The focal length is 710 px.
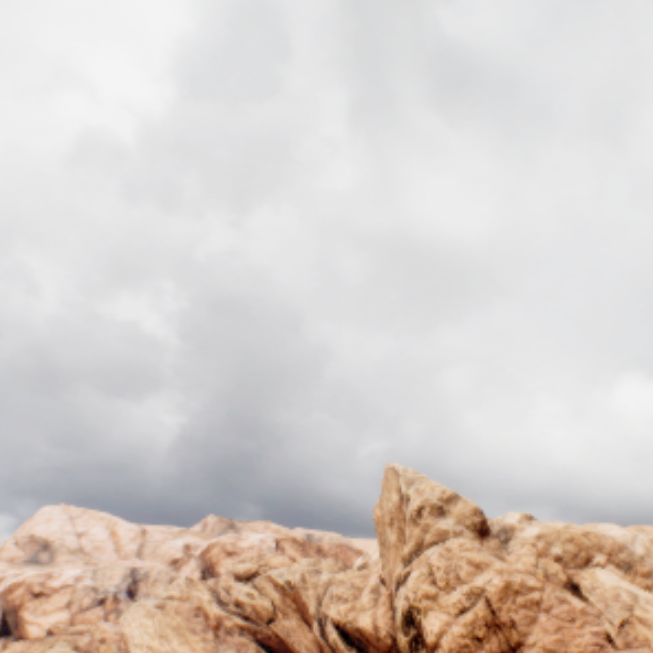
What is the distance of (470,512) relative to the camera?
249ft

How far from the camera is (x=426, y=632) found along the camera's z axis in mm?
63212

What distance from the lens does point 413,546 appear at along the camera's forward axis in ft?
241

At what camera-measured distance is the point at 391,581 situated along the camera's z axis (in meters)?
73.3

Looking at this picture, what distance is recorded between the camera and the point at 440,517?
74.9 meters

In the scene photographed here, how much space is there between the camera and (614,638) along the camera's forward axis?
6333 cm

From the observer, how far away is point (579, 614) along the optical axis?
62879mm
